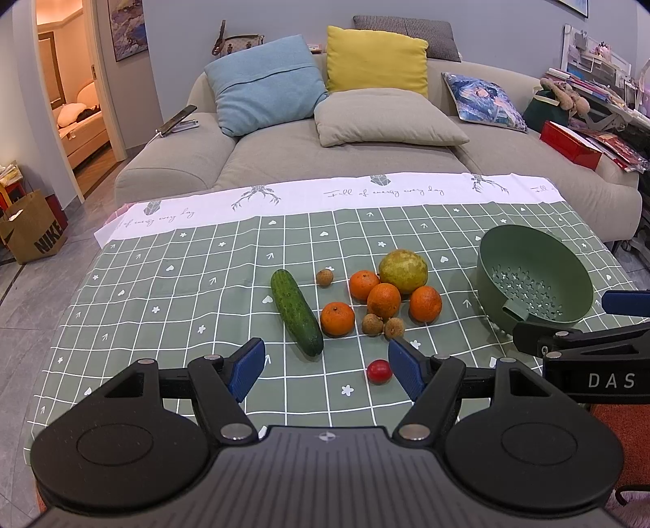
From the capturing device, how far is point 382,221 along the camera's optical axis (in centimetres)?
56.6

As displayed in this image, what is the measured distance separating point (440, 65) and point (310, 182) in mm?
1028

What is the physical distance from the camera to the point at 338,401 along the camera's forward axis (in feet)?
1.044

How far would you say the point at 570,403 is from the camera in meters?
0.056

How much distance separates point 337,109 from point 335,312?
2.450ft

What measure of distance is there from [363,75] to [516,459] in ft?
4.221

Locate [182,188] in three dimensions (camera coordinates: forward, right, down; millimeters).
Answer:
(739, -393, -224)

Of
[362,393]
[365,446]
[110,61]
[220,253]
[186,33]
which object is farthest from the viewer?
[110,61]

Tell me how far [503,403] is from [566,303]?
0.434m

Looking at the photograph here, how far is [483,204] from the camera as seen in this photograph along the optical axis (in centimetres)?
60.5

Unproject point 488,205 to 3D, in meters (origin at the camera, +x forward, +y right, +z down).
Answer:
(0.604, 0.363, -0.147)

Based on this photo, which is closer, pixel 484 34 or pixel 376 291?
pixel 376 291

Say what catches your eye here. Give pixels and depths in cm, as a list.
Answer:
- red cherry tomato (379, 371): 32.4 cm
- cucumber (296, 312): 37.3 cm
- red box (570, 144): 81.9 cm
- green checked tablecloth (183, 292): 45.1 cm
- yellow-green pear (403, 271): 39.4 cm
- beige sofa (365, 154): 78.6 cm

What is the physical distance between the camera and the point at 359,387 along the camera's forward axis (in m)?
0.330

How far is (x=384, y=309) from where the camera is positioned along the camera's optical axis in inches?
14.87

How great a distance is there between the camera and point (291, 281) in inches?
16.42

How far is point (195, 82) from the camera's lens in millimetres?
1092

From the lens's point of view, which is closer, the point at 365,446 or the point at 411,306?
the point at 365,446
